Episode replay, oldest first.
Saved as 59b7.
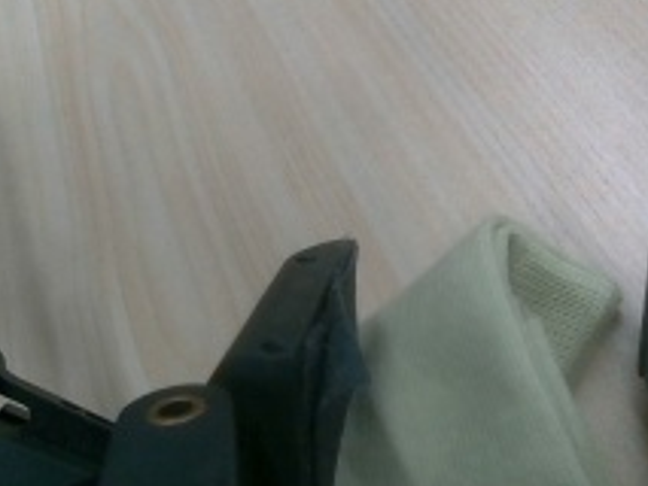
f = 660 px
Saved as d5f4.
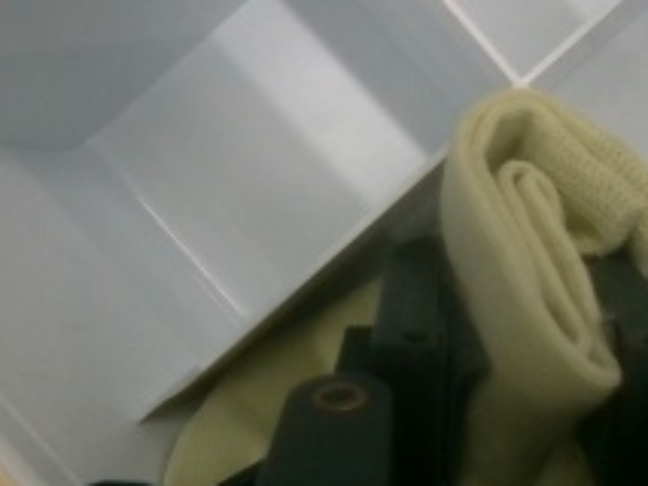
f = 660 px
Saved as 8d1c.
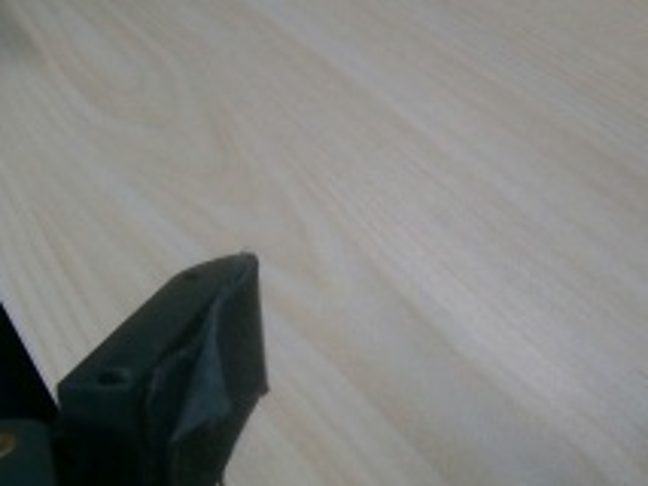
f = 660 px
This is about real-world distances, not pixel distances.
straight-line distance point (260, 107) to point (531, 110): 3 inches
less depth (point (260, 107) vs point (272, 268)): Point (272, 268)
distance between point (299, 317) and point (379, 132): 2 inches
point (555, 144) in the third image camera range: 6 inches
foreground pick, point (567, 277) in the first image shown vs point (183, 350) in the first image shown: Point (567, 277) in the first image shown
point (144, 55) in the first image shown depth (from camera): 8 inches
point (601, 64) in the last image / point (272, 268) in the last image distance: 4 inches
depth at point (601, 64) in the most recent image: 7 inches
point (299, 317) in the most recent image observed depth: 6 inches
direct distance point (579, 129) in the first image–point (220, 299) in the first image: 4 inches
